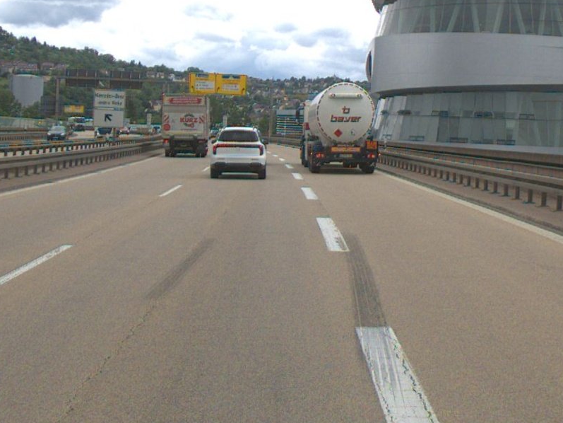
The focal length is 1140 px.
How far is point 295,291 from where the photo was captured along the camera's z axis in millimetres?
11368

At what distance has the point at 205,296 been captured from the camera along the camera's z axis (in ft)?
36.3

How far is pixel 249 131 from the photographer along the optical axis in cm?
3700

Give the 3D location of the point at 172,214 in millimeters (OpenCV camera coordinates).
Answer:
(-2041, 52, 21497)

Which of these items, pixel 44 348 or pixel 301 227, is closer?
pixel 44 348

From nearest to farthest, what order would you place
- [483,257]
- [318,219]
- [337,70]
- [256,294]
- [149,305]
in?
[149,305], [256,294], [483,257], [318,219], [337,70]

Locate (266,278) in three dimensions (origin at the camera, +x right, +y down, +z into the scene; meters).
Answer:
(-0.16, 0.68, 12.39)

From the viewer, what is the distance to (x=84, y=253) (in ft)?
47.6

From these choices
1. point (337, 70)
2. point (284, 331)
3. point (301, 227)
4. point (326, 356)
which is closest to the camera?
point (326, 356)

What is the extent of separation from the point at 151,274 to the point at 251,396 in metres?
5.83

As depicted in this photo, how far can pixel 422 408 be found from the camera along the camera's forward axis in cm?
659

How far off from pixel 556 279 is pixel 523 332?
11.5ft

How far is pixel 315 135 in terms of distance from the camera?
5036 centimetres

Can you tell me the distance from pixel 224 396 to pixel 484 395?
1.56m

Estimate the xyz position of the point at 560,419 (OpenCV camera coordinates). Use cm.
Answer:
(157, 111, 648)

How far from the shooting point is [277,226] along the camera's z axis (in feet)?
62.3

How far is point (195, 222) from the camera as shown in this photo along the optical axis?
65.0 feet

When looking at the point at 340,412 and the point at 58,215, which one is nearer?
the point at 340,412

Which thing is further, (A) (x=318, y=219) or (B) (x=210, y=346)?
(A) (x=318, y=219)

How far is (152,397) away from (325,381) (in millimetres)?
1147

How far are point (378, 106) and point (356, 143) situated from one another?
171cm

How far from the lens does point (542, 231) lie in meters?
18.7

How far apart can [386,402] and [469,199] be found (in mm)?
21192
